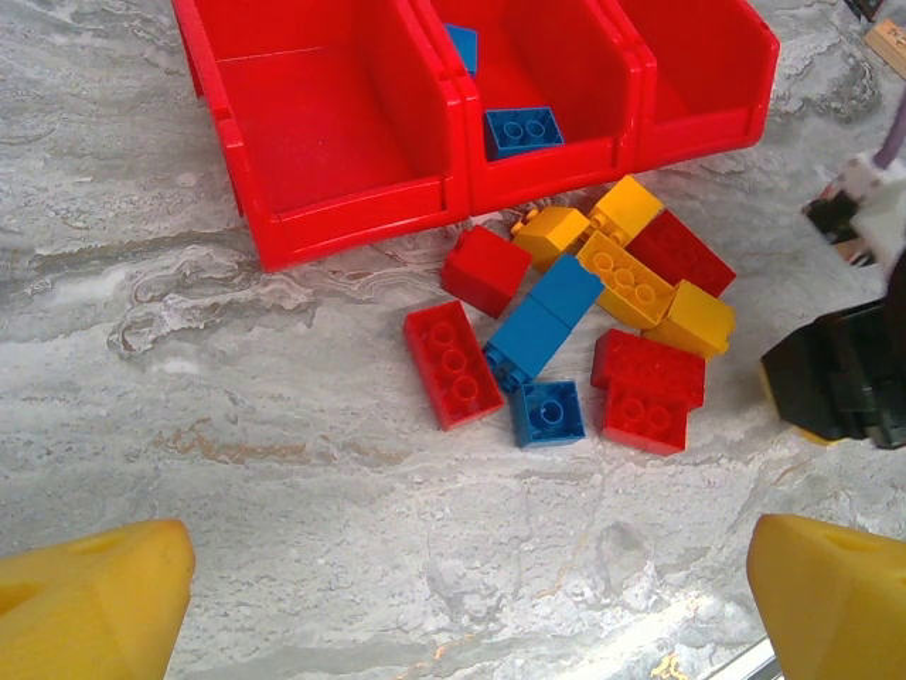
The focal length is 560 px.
After applying np.flipud to the image, which would appear lower, the small square blue brick at [568, 289] or the small blue lego at [470, 43]? the small blue lego
Would a rule saying the gripper must be to the right of the small square blue brick at [568, 289], in the camera's view, be satisfied? no
Suppose the image is rotated 180 degrees. Which of the small blue lego at [470, 43] or the small square blue brick at [568, 289] would end up nearer the bottom edge? the small blue lego
